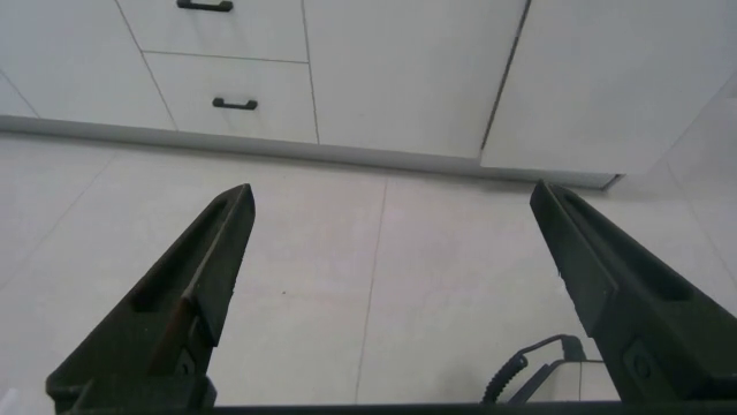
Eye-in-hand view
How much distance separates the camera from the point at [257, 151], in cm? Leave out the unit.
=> 104.0
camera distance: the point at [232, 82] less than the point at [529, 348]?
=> No
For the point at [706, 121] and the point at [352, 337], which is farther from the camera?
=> point at [706, 121]
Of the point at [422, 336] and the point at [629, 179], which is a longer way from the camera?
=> point at [629, 179]
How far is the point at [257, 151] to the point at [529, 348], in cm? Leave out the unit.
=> 81.7
